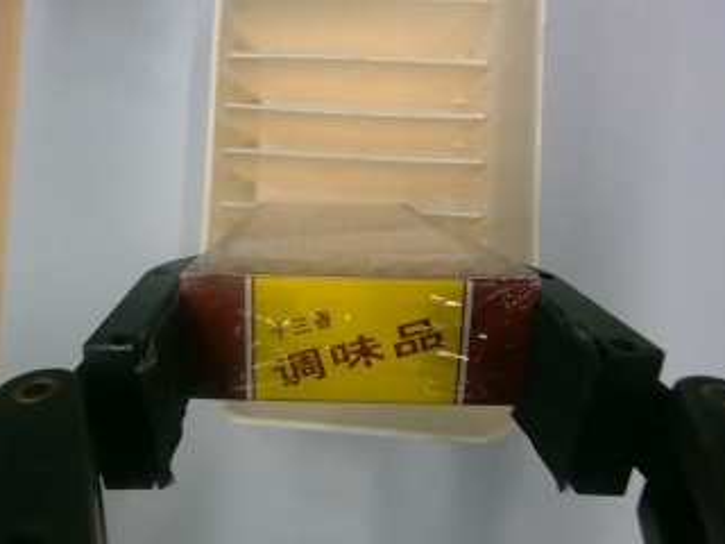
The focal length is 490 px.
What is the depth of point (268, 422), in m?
0.194
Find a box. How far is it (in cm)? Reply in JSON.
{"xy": [352, 307], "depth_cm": 7.2}
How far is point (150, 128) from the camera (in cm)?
29.5
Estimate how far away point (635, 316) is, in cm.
28.0
